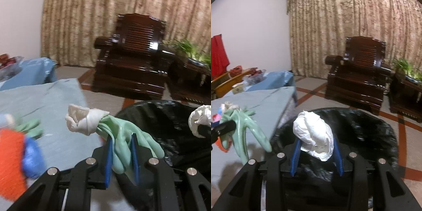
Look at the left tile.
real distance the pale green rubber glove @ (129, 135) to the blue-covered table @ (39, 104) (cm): 39
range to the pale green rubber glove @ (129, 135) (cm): 12
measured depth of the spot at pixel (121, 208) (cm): 16
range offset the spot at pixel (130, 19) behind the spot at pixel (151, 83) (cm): 24
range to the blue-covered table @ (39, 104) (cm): 40
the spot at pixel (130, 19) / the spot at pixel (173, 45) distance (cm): 72
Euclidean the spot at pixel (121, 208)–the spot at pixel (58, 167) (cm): 15
